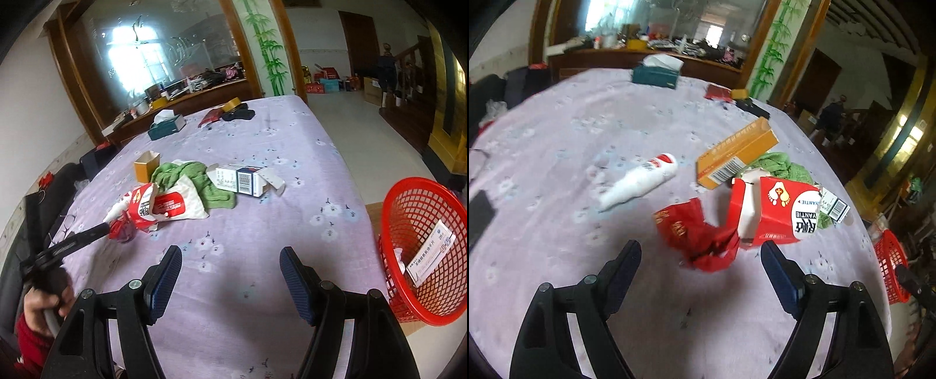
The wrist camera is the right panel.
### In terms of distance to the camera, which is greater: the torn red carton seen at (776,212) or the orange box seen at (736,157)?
the orange box

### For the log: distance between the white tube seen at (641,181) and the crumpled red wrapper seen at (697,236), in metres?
0.097 m

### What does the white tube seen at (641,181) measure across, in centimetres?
3.1 cm

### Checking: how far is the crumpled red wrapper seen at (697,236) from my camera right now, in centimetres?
11.0 cm

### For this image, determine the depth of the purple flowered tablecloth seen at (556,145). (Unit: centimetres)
20.3 cm

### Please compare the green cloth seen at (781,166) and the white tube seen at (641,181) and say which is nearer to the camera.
the white tube

